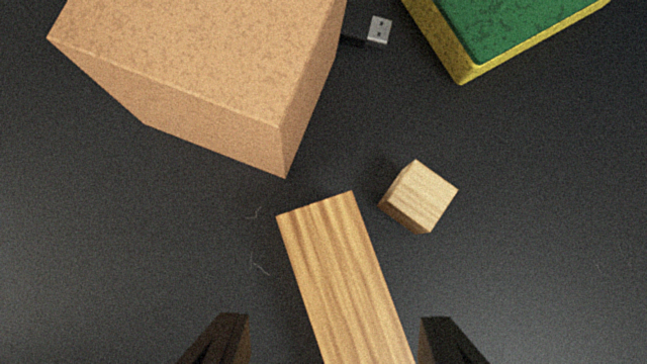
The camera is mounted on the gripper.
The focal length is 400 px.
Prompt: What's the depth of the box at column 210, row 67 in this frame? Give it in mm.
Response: about 127mm

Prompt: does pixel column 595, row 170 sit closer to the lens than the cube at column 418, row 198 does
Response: no

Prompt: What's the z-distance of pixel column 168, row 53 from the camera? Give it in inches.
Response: about 5.0in

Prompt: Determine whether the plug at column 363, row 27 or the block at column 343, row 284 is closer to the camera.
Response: the block

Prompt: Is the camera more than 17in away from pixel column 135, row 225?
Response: no

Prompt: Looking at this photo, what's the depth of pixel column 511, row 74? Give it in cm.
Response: about 22.8cm

